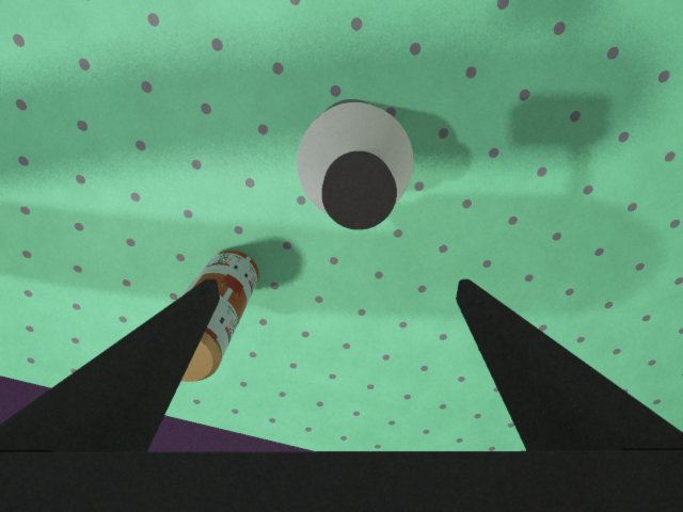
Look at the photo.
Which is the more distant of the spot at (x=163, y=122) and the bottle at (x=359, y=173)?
the spot at (x=163, y=122)
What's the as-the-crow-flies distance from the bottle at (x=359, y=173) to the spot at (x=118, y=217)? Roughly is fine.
around 31 cm
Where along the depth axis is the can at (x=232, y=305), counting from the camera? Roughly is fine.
around 29 cm
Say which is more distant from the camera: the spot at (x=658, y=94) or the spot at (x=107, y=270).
the spot at (x=107, y=270)
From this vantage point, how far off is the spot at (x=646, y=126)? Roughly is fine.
around 30 cm
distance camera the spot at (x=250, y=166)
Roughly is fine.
around 32 cm
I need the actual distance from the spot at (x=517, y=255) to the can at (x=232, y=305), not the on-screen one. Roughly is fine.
around 28 cm
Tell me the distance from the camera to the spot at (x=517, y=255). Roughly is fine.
around 36 cm
